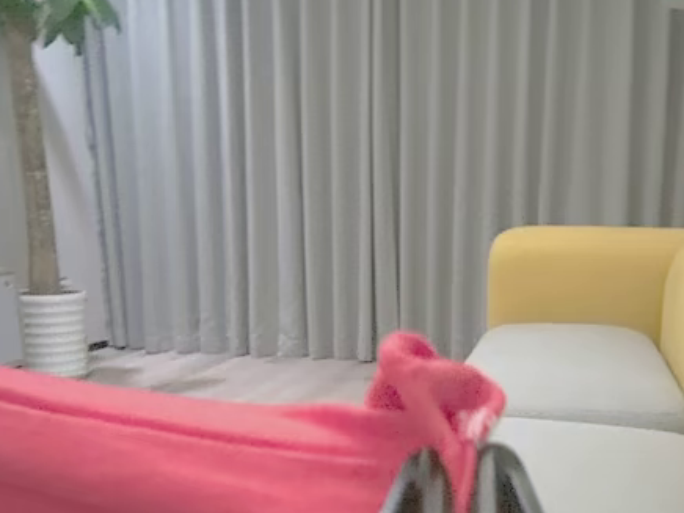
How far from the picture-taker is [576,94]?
3.365 m

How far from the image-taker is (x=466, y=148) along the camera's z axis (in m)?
3.509

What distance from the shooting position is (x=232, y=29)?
3.816m

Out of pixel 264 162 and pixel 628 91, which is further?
pixel 264 162

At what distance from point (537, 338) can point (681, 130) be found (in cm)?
154.8

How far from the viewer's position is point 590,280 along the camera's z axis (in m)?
2.537

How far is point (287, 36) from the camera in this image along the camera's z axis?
3740mm

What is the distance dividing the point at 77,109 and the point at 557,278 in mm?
2513

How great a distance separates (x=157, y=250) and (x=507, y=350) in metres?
2.359

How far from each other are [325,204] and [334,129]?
33.3 centimetres

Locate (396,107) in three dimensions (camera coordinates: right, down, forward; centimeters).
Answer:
(25.0, -64.5, 360.2)

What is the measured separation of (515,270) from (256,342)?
1589 millimetres

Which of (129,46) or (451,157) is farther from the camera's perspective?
(129,46)

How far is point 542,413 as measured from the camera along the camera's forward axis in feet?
4.764

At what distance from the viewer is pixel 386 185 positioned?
11.902 feet

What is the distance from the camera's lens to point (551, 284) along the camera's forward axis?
260.8cm

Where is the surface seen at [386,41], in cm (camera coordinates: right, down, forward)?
(20.9, -91.8, 360.3)

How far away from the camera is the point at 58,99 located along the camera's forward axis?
3855 mm

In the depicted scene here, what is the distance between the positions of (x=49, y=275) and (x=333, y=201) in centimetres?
123.9

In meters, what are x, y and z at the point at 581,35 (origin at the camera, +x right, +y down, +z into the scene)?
(1.006, -0.920, 3.352)

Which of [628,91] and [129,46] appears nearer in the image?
[628,91]
